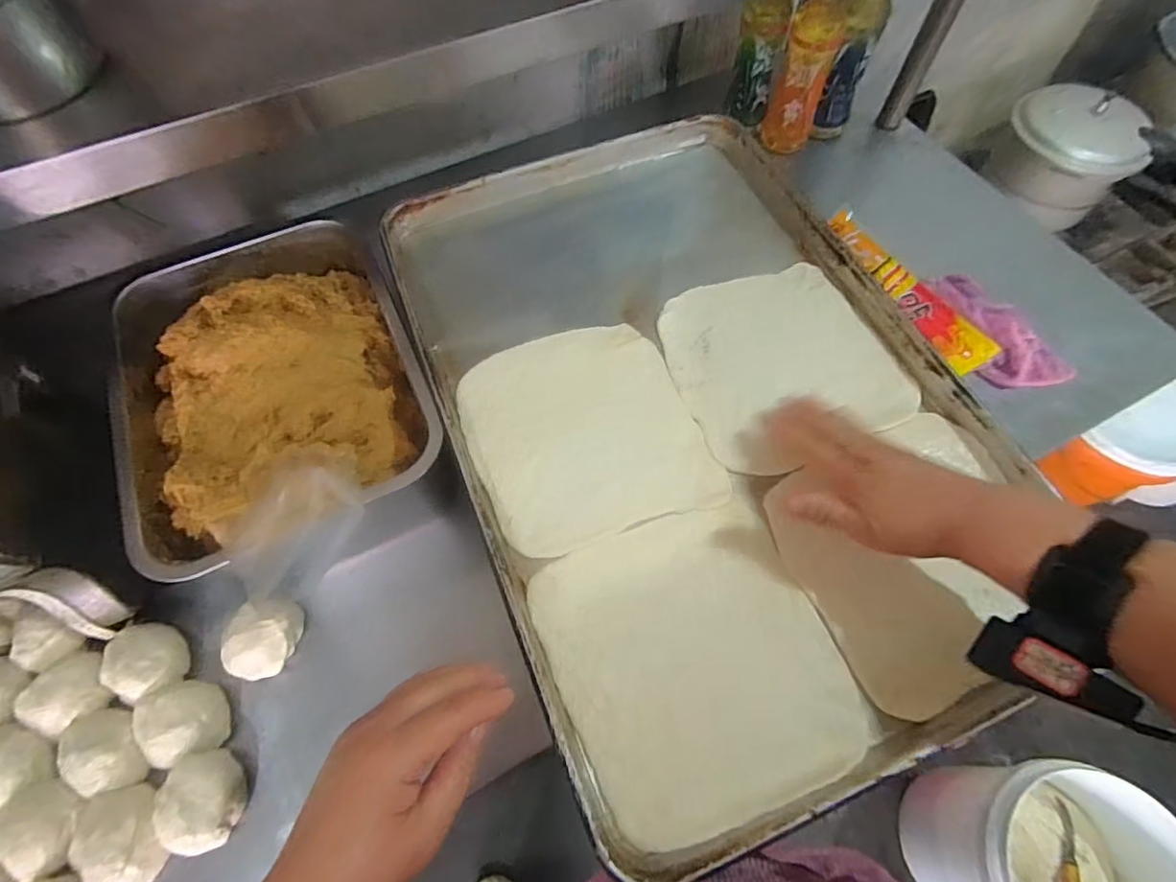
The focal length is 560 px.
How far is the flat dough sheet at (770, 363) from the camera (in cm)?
49.2
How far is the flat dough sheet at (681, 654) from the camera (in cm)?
39.0
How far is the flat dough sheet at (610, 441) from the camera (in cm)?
46.6
